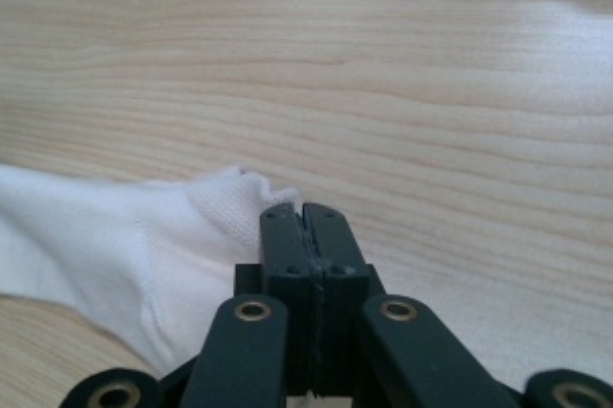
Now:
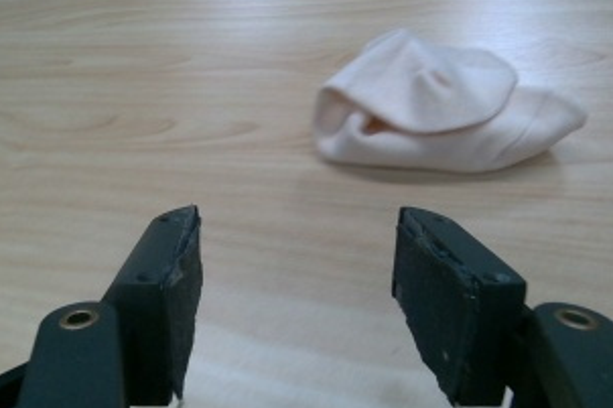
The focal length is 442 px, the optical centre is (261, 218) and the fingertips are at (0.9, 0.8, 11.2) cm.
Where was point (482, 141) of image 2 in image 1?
out of view
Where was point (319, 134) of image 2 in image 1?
out of view
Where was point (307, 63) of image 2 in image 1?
out of view
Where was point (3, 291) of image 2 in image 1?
[160, 85]
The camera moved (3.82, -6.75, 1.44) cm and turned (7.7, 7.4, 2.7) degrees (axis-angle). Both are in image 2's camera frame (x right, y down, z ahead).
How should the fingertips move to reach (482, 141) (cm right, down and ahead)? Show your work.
Same point in image 1: out of view, so can't triangulate
Depth ≈ 17.1 cm
Right of the camera = (x − centre x) × depth ÷ focal length = (482 − 261) × 17.1 ÷ 442 = 8.6 cm
Down from the camera = (y − centre y) × depth ÷ focal length = (141 − 218) × 17.1 ÷ 442 = -3.0 cm
Offset = (right, down, depth) − fingertips = (8.6, -3.0, 17.1) − (0.9, 0.8, 11.2) = (7.7, -3.8, 5.9) cm
Would the fingertips close on that exact spot? no
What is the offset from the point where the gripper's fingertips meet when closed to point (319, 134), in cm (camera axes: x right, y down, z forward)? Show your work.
Same point in image 1: out of view, so can't triangulate
Depth ≈ 20.4 cm
Right of the camera = (x − centre x) × depth ÷ focal length = (319 − 261) × 20.4 ÷ 442 = 2.7 cm
Down from the camera = (y − centre y) × depth ÷ focal length = (134 − 218) × 20.4 ÷ 442 = -3.9 cm
Offset = (right, down, depth) − fingertips = (2.7, -3.9, 20.4) − (0.9, 0.8, 11.2) = (1.8, -4.7, 9.2) cm
Would the fingertips close on that exact spot? no
